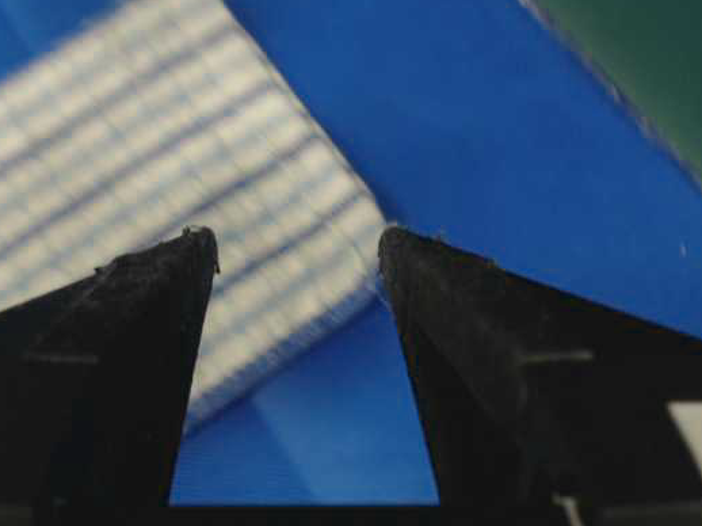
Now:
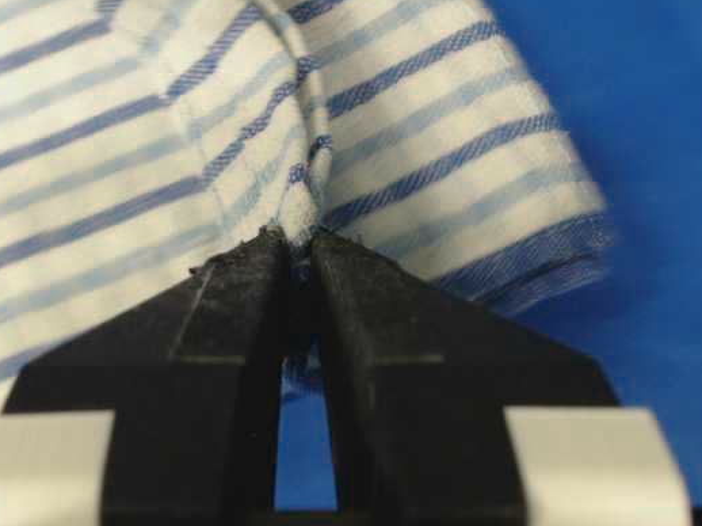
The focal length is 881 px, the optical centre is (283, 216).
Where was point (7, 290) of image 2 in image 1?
out of view
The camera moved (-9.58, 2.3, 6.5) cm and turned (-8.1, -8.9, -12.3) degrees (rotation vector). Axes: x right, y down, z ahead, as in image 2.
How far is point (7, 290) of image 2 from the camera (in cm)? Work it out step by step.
Match in image 1: out of view, so can't triangulate
Estimated depth ≈ 20.2 cm
